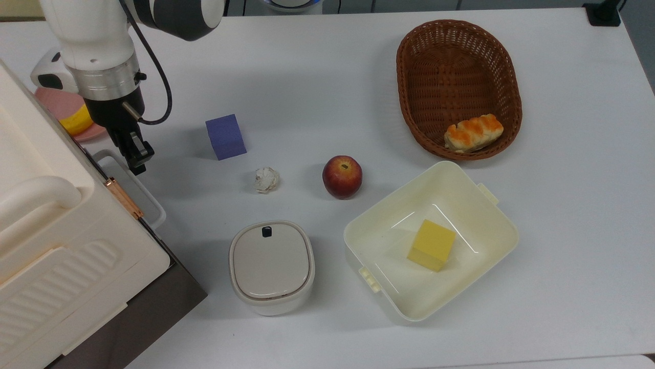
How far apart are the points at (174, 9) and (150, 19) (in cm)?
4.9
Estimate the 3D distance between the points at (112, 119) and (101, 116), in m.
0.014
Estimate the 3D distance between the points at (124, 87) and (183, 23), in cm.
11.6
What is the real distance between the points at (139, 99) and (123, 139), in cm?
7.2
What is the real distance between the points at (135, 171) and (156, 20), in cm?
26.6
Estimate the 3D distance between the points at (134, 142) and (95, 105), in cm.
7.6
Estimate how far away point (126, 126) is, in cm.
63.7
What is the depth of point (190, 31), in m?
0.569
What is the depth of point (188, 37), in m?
0.586
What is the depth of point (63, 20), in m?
0.499
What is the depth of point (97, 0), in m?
0.497
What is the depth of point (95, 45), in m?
0.530
